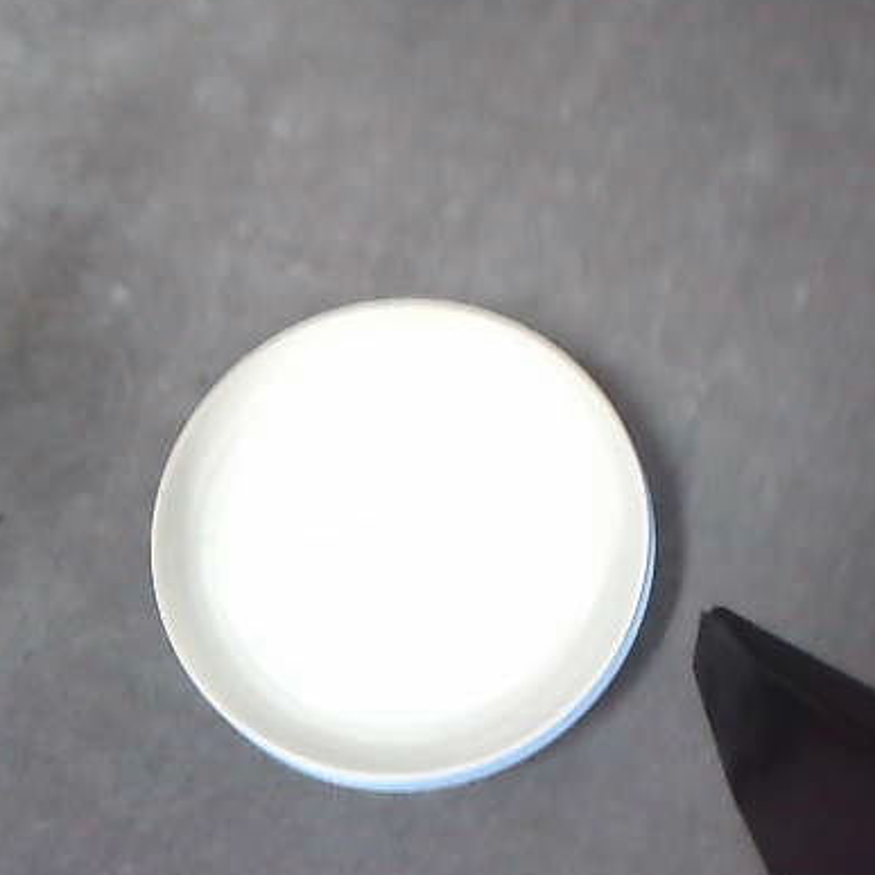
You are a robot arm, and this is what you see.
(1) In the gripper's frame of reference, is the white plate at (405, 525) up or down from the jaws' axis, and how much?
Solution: Down 138 mm.
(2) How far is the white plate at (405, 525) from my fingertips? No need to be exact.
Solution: About 319 mm.
